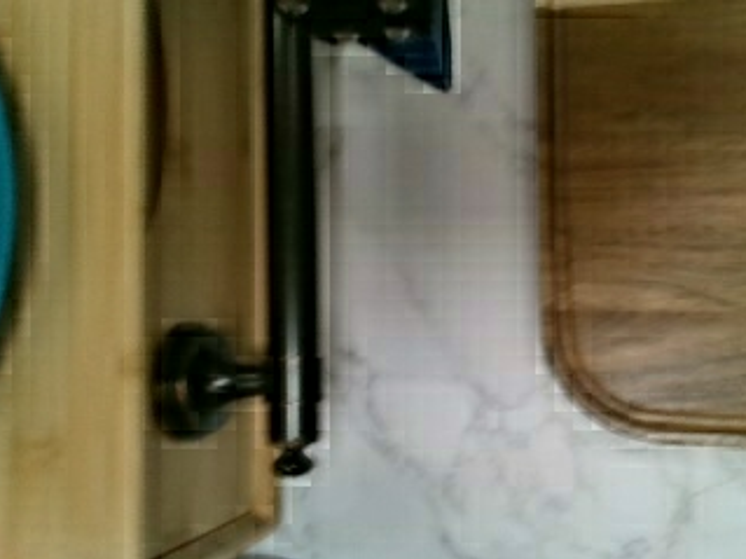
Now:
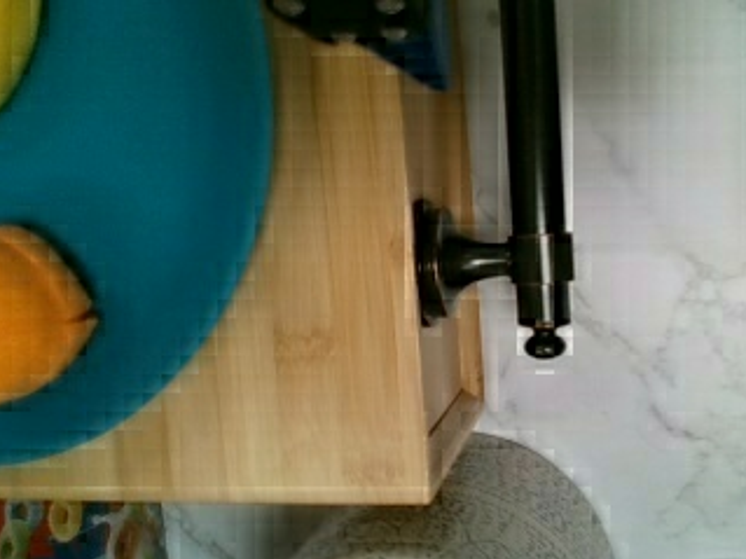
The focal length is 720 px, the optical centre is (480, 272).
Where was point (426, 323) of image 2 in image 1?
[181, 436]
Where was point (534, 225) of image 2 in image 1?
[283, 349]
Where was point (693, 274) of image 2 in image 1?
[479, 404]
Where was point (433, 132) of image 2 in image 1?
[225, 265]
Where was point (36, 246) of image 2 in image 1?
out of view
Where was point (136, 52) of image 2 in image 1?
out of view
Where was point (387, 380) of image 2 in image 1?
[108, 489]
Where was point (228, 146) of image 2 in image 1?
out of view
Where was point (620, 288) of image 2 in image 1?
[414, 416]
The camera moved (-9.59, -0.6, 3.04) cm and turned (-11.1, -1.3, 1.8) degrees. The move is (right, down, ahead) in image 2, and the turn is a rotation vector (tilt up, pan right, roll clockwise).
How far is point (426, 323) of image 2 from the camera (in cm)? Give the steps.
Match in image 1: (181, 436)
Lens distortion: small
Corrected for the turn = (181, 436) rotated by (11.1, 1.3, -1.8) degrees = (210, 302)
Disparity in x = 210 − 426 = -216 px
Pixels from centre = 210 − 480 = -270 px
Depth = (focal length × move right − pixels from centre × move ahead) ÷ disparity = (720 × (-9.59) − (-270) × 3.04) ÷ (-216) = (-6904.8 − (-820.8)) ÷ (-216) = -6084 ÷ (-216) = 28.2 cm
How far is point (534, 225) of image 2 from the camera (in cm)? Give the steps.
Match in image 1: (283, 349)
Lens distortion: small
Corrected for the turn = (283, 349) rotated by (11.1, 1.3, -1.8) degrees = (301, 215)
Disparity in x = 301 − 534 = -233 px
Pixels from centre = 301 − 480 = -179 px
Depth = (focal length × move right − pixels from centre × move ahead) ÷ disparity = (720 × (-9.59) − (-179) × 3.04) ÷ (-233) = (-6904.8 − (-544.16)) ÷ (-233) = -6360.64 ÷ (-233) = 27.3 cm
